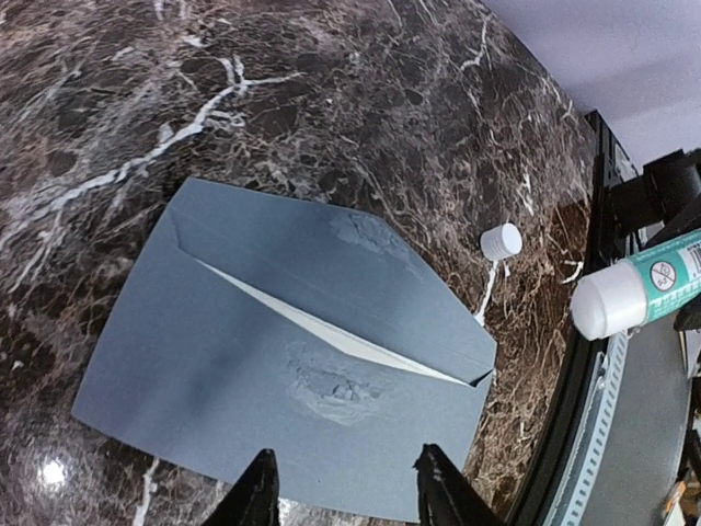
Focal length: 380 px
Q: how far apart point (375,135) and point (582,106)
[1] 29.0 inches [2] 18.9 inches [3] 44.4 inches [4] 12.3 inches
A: 2
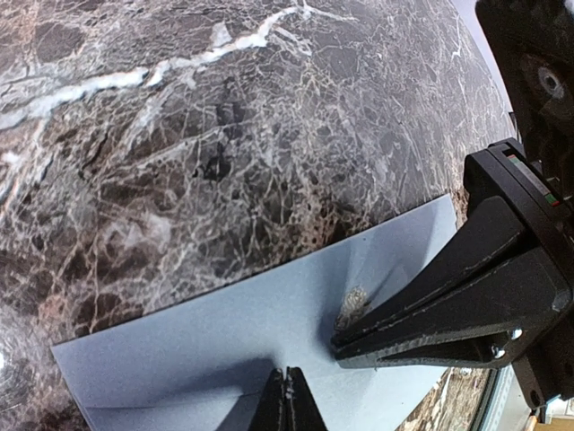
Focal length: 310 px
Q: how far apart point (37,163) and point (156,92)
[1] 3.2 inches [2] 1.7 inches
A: 2
